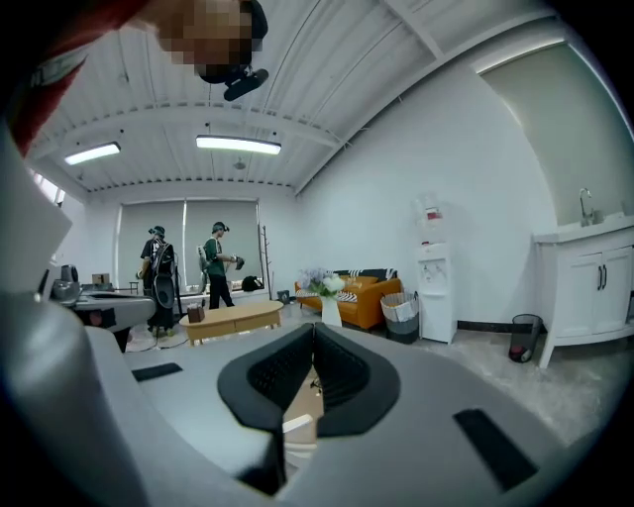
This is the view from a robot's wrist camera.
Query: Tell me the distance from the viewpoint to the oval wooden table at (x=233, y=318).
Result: It's about 1.12 m away.
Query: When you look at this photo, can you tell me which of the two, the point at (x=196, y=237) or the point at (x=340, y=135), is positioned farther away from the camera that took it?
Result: Farther: the point at (x=196, y=237)
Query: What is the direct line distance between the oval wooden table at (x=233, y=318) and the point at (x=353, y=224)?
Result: roughly 2.05 m
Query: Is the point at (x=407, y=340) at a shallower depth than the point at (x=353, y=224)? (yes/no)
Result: Yes
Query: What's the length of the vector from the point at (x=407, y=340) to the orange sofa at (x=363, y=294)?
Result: ~0.60 m
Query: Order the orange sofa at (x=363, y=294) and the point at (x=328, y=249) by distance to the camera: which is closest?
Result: Closer: the orange sofa at (x=363, y=294)
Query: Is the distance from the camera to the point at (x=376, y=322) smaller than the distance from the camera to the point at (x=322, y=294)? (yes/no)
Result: No
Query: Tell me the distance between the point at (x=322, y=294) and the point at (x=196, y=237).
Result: Straight line: 3.65 m.
